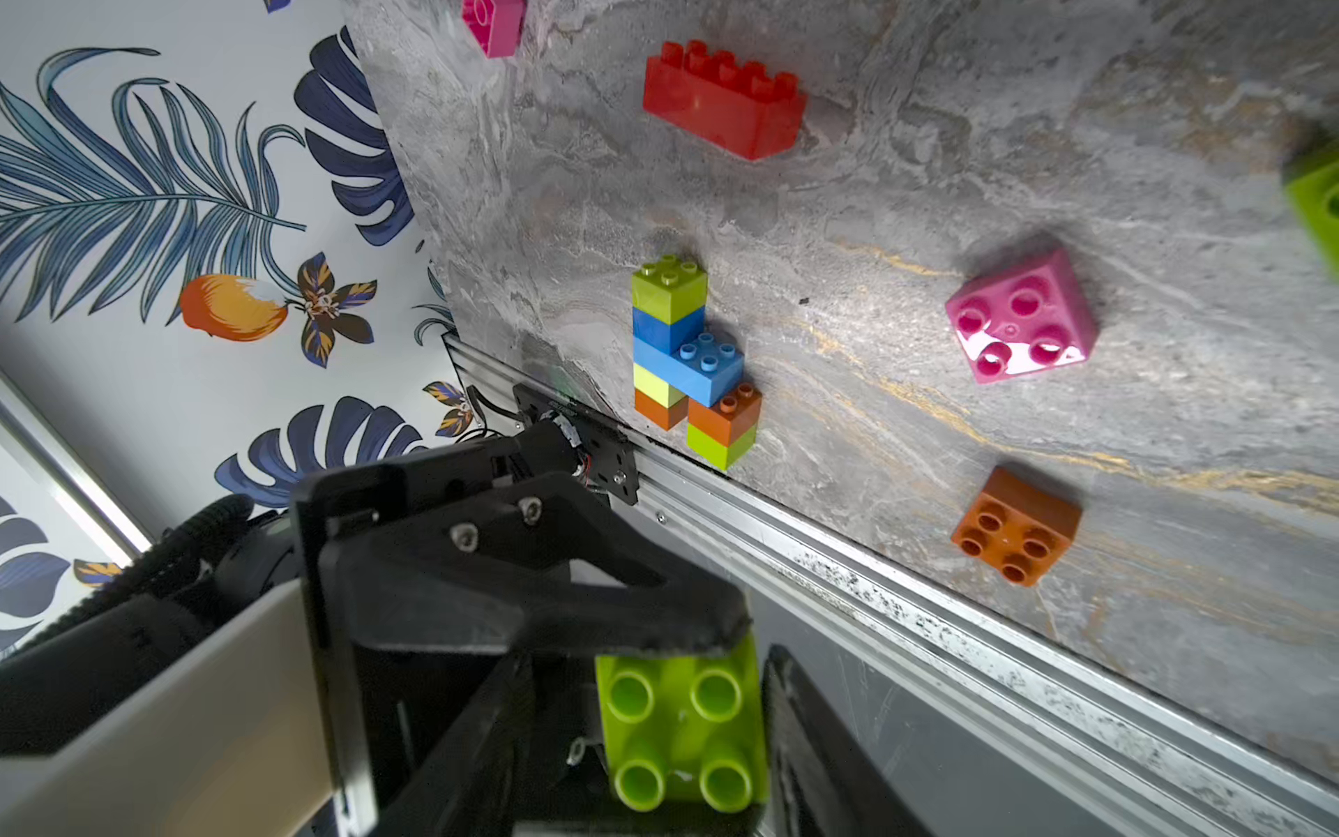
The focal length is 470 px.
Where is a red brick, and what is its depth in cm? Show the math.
Position in the image: (726, 98)
Edges: (645, 72), (800, 127)
Apparent size = √((800 − 645)² + (127 − 72)²) = 164 px
Real size ≈ 6.9 cm
Distance = focal length × real size ÷ apparent size = 470 × 6.9 ÷ 164 = 19.8 cm
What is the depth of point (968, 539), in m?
0.20
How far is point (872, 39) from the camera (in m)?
0.17
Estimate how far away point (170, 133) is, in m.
0.45
